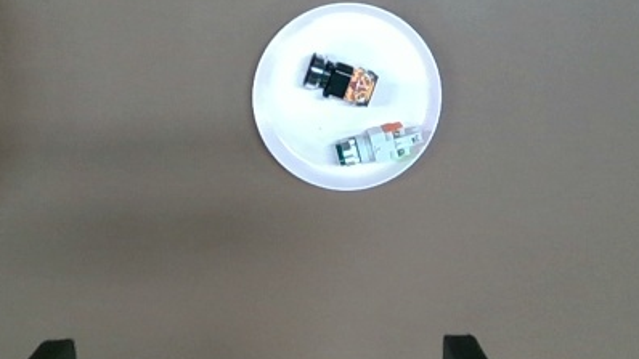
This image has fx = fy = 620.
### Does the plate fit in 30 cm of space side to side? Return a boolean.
True

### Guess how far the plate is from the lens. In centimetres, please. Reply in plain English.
The plate sits about 62.7 cm away.

